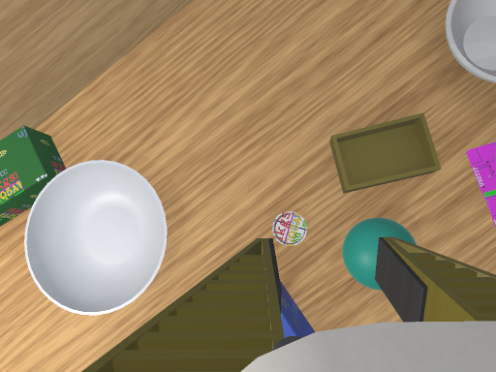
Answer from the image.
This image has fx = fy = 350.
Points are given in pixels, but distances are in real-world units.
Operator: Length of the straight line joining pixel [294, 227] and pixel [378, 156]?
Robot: about 115 mm
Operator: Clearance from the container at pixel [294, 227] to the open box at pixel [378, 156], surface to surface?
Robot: about 50 mm
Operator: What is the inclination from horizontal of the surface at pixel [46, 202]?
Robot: about 62°
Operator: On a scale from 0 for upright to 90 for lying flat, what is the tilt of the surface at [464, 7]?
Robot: about 37°
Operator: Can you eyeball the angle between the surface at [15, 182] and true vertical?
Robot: about 90°
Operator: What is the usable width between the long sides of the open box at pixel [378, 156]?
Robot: about 50 mm
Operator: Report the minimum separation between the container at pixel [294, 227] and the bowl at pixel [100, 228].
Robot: about 108 mm
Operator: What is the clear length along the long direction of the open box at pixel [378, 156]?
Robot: about 84 mm
